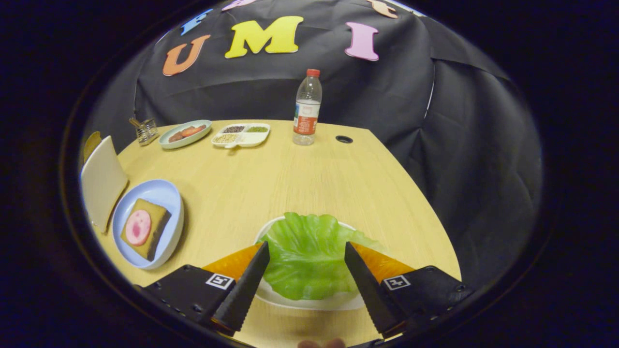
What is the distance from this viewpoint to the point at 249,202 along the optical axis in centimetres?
23.3

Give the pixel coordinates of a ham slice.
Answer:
[144,228]

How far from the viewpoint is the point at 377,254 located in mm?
109

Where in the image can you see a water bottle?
(307, 108)

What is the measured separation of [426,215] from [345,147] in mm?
308

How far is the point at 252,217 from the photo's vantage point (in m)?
0.21

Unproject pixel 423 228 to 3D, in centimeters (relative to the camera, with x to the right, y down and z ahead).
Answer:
(19.1, 10.3, 20.6)

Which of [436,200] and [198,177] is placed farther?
[436,200]

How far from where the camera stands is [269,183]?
280mm

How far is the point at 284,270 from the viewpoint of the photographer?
0.410 feet

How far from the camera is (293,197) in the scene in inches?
10.04

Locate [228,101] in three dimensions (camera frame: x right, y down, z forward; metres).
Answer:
(-0.428, -0.431, 0.598)

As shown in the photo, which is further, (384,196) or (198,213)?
(384,196)

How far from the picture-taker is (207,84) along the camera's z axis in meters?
0.50

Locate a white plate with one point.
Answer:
(309, 303)

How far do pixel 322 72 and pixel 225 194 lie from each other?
0.70 m

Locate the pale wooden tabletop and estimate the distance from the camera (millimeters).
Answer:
(290, 179), 299 millimeters

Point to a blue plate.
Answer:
(159, 193)

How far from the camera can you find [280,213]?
0.728ft

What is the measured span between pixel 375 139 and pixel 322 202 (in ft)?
1.37

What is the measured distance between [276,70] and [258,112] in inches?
10.29

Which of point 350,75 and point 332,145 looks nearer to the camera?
point 332,145
